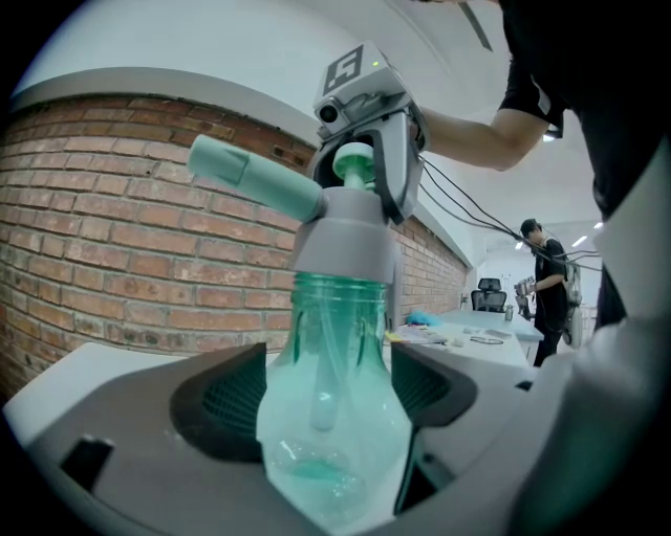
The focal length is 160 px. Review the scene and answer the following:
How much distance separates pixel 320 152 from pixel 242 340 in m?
0.451

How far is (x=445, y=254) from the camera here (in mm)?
1435

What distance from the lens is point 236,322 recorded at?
36.2 cm

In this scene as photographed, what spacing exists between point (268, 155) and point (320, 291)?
0.544 metres

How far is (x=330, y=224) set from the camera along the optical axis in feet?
0.278

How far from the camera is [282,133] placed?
434mm

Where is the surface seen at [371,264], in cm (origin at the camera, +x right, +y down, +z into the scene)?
(2.0, -0.2, 8.2)

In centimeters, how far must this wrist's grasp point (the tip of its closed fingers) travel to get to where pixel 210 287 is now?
38.0

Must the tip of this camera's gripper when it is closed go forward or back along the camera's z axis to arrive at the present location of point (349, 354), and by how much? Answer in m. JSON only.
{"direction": "back", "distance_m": 0.037}

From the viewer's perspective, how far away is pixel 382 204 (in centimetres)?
8.7

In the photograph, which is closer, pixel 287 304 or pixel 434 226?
pixel 287 304

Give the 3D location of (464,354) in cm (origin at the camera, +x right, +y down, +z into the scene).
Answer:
(45.7, 30.0, 41.8)

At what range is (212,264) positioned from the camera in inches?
13.13

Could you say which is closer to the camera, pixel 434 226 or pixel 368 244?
pixel 368 244

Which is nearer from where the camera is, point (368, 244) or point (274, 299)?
point (368, 244)

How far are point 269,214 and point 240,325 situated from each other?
0.320m

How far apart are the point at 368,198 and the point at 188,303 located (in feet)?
1.444

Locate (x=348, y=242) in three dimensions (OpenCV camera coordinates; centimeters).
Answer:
(0.7, -1.4, 8.0)

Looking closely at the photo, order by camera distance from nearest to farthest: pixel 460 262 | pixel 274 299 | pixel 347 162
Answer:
pixel 347 162, pixel 274 299, pixel 460 262

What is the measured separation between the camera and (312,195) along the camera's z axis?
0.259 feet

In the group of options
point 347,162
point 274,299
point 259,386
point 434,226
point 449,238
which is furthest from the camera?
point 449,238

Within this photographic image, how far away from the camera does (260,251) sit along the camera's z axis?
41.1 cm

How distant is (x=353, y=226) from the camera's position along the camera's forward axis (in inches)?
3.19

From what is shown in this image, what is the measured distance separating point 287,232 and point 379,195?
0.414 meters

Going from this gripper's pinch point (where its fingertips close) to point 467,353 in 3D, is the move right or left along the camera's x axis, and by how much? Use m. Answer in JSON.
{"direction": "right", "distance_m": 0.465}

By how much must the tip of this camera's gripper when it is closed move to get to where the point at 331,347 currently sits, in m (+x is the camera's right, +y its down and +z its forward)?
(-0.009, -0.015, -0.038)

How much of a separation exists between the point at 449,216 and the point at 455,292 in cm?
118.8
